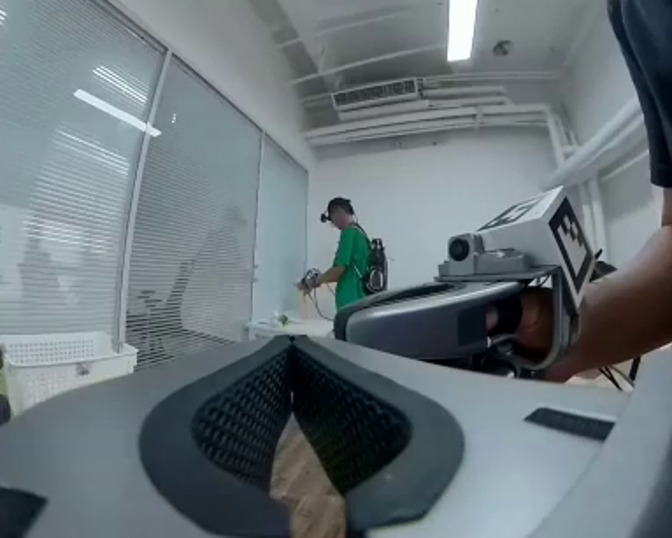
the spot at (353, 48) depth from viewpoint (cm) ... 211
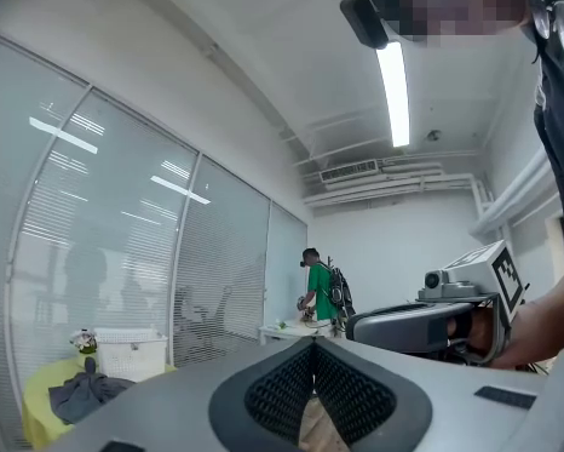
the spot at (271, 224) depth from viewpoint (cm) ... 236
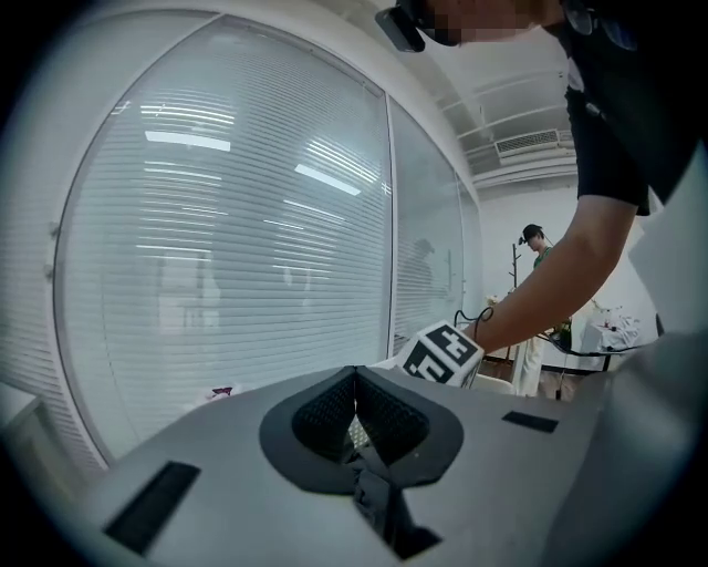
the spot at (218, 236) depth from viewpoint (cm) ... 34
